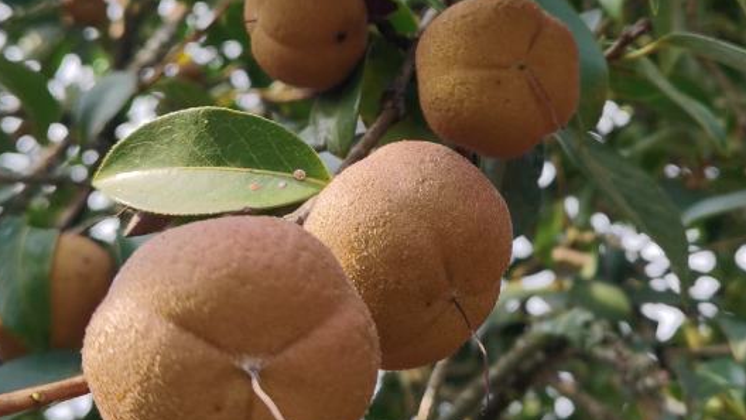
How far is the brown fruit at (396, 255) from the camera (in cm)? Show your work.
Opposite edges: (371, 152), (472, 338)
True size ≈ 4.0 cm
Size in the image = √((472 - 371)² + (338 - 152)²) = 212 px
Focal length ≈ 1180 px
Distance = focal length × true size / size in the image = 1180 × 4.0 / 212 = 22.3 cm
